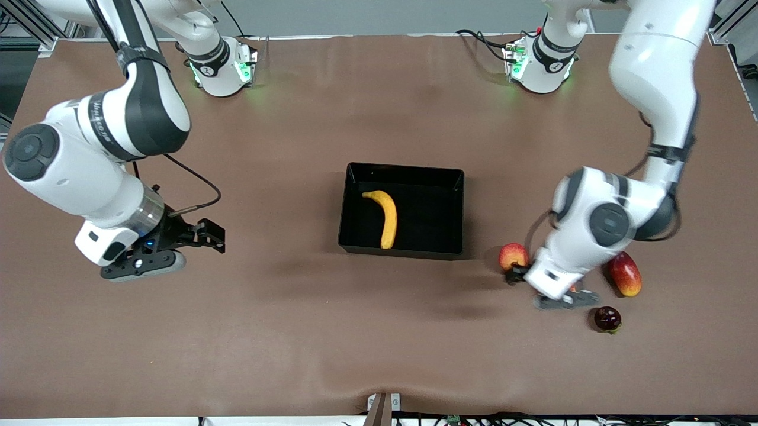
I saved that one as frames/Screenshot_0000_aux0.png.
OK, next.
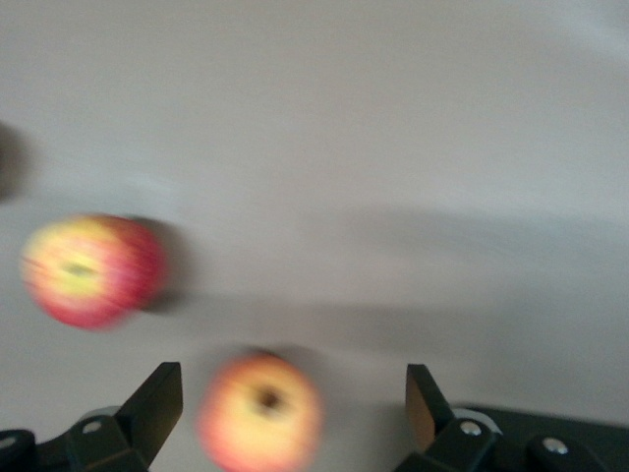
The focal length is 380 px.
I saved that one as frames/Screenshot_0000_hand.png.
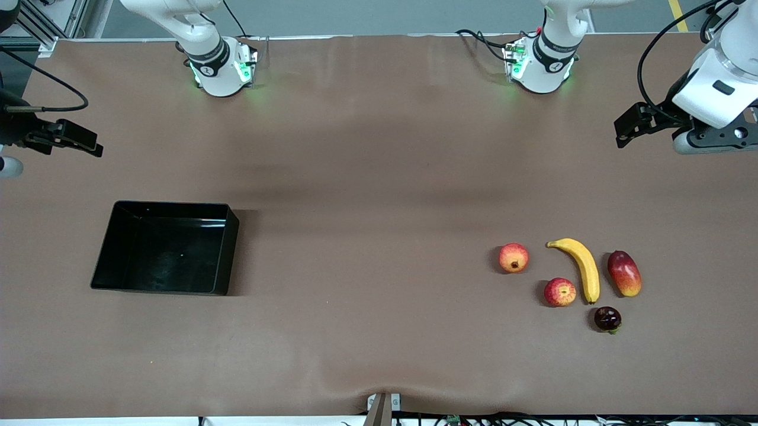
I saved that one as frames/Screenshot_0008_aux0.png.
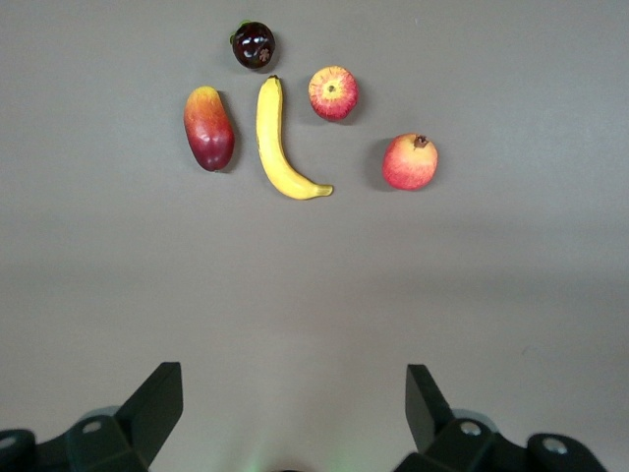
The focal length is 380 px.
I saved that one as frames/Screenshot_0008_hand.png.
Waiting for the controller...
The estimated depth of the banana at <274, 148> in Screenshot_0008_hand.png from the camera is 56 cm.
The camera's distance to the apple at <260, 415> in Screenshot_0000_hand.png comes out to 22 cm.
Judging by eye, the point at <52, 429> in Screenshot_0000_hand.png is 29 cm from the camera.
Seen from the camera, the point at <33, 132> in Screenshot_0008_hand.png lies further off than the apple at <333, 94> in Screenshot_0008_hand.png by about 10 cm.
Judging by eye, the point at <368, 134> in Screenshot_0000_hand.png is 28 cm from the camera.
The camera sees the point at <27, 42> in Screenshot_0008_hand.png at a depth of 59 cm.
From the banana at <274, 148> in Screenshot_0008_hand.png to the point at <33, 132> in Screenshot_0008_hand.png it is 41 cm.
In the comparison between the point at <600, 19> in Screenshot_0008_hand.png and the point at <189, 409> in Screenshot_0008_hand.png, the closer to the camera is the point at <600, 19> in Screenshot_0008_hand.png.
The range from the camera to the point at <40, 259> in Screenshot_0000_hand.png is 22 cm.
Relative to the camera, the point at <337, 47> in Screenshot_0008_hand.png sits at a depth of 56 cm.
